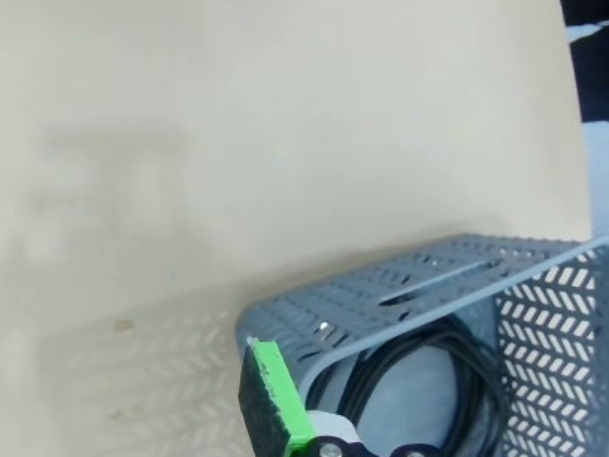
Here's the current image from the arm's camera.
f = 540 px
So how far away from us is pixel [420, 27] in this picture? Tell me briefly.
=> The distance between the lens and pixel [420, 27] is 14.0 inches.
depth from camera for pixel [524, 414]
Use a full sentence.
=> As far as I can tell, pixel [524, 414] is 15.7 inches from the camera.
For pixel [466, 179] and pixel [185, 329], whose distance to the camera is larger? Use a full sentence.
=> Of pixel [466, 179] and pixel [185, 329], the camera is farther from pixel [466, 179].
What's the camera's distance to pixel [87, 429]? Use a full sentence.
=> From where the picture was taken, pixel [87, 429] is about 12.0 inches away.
